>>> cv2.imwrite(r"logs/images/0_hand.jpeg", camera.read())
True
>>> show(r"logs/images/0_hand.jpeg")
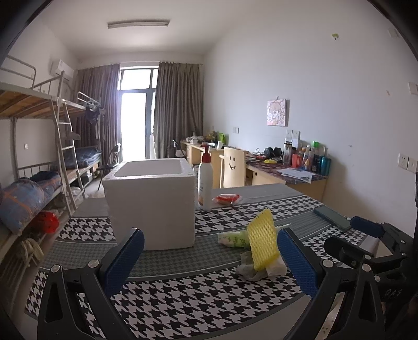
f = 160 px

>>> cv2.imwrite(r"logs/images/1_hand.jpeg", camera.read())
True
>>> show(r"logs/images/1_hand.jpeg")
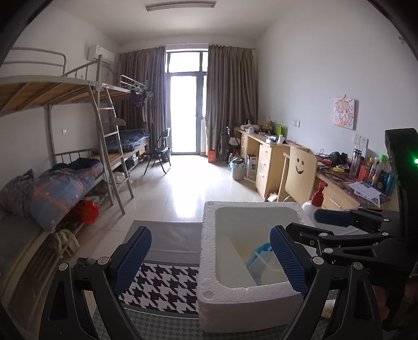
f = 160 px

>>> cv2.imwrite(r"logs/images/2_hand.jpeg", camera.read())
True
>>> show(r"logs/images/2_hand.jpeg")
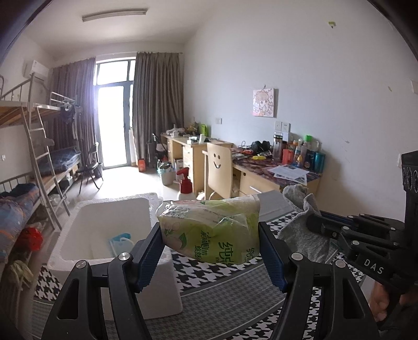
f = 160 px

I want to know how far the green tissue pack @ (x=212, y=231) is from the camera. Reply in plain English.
I'd estimate 95mm.
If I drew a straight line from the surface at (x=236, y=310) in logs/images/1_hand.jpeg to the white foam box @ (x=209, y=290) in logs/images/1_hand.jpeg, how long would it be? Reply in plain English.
~34mm
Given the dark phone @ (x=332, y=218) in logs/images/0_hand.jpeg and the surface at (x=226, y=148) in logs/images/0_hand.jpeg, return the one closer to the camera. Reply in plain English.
The dark phone @ (x=332, y=218) in logs/images/0_hand.jpeg, I think.
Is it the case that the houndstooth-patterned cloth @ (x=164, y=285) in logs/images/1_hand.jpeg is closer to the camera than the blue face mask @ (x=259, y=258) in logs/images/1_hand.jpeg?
no
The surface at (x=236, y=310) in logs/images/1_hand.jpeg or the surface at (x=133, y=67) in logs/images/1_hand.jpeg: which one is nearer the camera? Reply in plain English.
Closer: the surface at (x=236, y=310) in logs/images/1_hand.jpeg
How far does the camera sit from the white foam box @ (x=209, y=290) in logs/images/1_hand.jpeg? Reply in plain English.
Looks like 121mm.
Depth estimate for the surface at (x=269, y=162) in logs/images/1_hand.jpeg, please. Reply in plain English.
Somewhere near 1689mm.
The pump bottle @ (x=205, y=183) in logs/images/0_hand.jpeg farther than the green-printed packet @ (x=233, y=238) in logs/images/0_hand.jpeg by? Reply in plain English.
Around 130mm deeper.
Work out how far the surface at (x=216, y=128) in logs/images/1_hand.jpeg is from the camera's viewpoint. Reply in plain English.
I'd estimate 3311mm.
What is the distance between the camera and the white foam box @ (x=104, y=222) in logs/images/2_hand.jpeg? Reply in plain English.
Somewhere near 244mm.
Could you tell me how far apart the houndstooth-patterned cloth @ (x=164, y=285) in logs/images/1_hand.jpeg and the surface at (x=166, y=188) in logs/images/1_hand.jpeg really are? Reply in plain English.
Somewhere around 1991mm.
